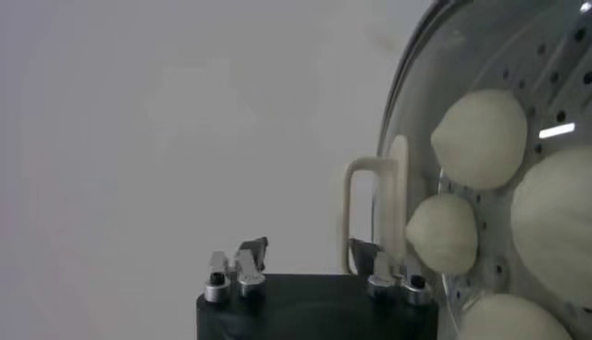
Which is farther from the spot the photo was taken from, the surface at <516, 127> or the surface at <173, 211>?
the surface at <173, 211>

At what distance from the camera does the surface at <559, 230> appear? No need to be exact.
approx. 142 millimetres

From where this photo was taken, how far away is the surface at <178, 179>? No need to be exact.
approx. 530 millimetres

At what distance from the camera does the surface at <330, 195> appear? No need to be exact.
approx. 532 millimetres

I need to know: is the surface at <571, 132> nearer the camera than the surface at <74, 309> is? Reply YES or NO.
YES

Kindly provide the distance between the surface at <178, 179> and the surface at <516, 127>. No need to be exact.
approx. 483 millimetres

